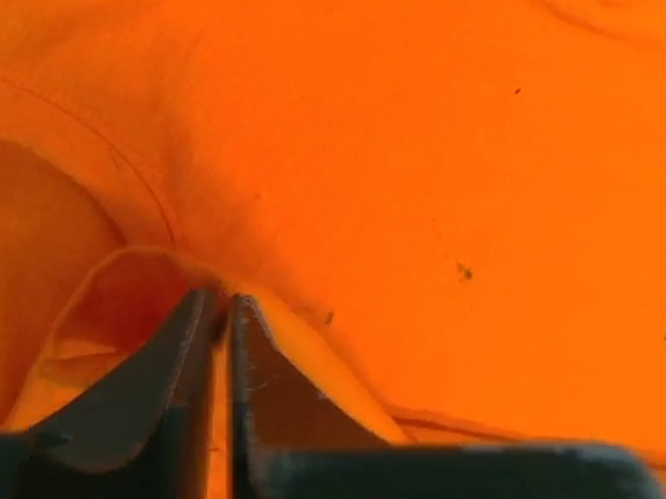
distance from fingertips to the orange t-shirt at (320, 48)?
About 10.9 centimetres from the orange t-shirt at (320, 48).
